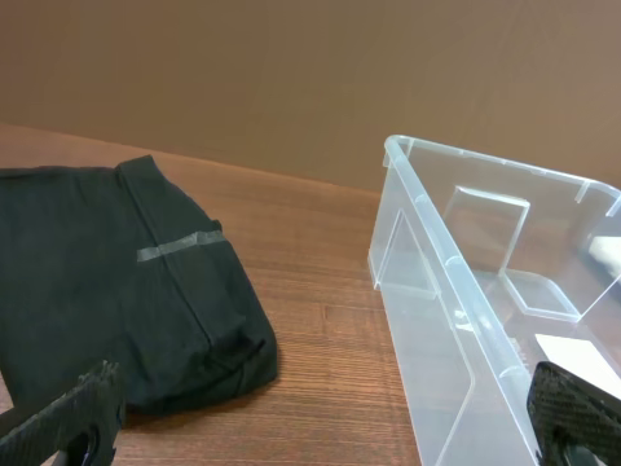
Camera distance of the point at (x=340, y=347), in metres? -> Roughly 0.347 m.
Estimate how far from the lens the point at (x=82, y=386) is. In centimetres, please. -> Roughly 8.2 cm.
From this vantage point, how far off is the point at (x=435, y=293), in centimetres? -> Roughly 26.1 cm.
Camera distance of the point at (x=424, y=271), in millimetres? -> Roughly 289 mm.
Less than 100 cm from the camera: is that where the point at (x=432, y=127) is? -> Yep.
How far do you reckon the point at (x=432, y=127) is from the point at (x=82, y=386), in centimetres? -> Roughly 57.9 cm.
